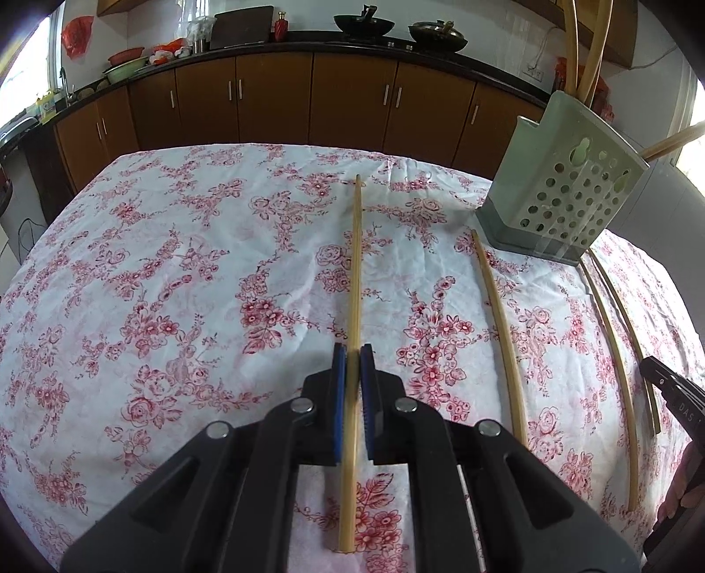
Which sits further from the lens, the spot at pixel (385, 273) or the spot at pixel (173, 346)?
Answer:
the spot at pixel (385, 273)
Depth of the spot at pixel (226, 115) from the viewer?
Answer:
about 1075 millimeters
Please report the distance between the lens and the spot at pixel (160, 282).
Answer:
about 142 millimeters
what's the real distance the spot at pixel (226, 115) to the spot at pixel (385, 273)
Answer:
about 1420 millimeters
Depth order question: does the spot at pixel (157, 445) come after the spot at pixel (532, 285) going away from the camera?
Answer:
no
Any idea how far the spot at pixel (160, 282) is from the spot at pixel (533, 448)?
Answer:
about 243 millimeters
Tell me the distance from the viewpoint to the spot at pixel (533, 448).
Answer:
about 104 millimeters
